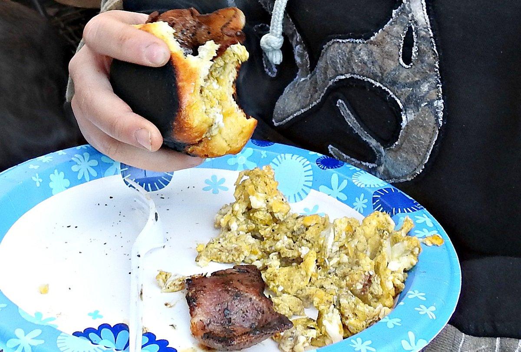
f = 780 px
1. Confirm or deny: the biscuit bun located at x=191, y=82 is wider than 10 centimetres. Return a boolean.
False
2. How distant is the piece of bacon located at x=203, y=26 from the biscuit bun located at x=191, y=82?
roughly 3.7 centimetres
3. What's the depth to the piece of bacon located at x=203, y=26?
I'd estimate 42.1 centimetres.
